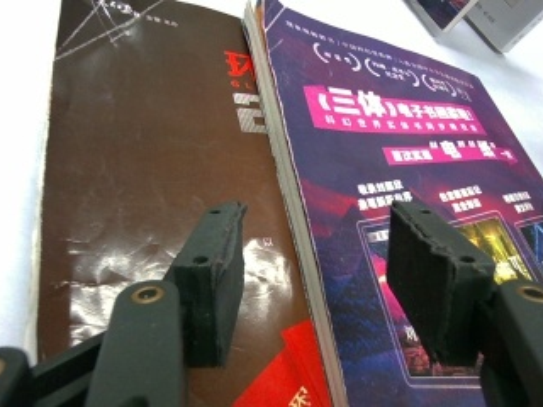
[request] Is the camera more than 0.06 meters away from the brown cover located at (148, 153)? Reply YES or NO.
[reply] YES.
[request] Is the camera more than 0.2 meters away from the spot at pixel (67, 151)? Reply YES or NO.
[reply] NO.
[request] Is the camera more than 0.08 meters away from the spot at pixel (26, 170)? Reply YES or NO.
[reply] YES.
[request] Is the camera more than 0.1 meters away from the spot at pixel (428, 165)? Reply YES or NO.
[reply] YES.
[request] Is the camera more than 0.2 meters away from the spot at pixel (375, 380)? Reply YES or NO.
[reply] NO.
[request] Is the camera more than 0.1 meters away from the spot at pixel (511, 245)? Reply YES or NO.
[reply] YES.
